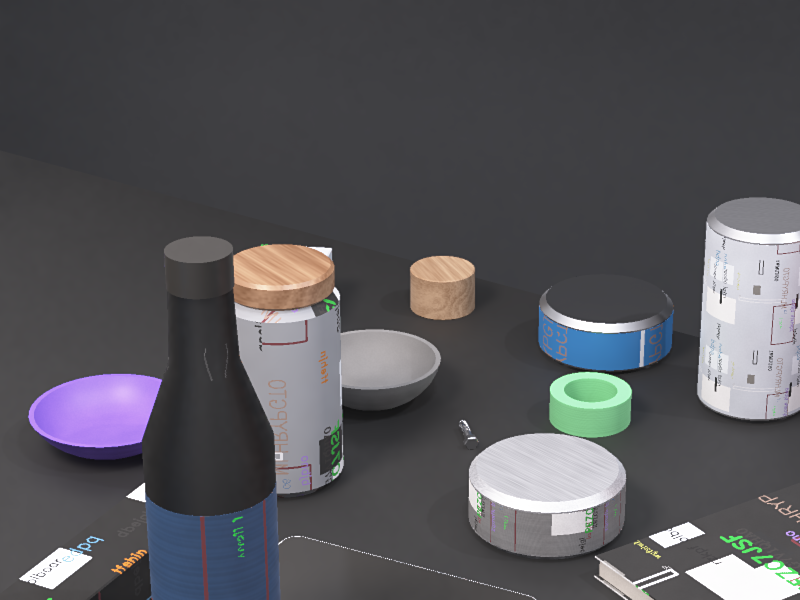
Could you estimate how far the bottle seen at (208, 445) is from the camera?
It's 36.7 inches away.

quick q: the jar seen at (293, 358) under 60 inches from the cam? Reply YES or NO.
YES.

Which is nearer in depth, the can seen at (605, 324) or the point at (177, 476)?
The point at (177, 476) is closest.

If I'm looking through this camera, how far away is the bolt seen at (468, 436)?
Estimated at 48.7 inches.

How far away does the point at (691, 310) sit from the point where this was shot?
That's 68.2 inches.

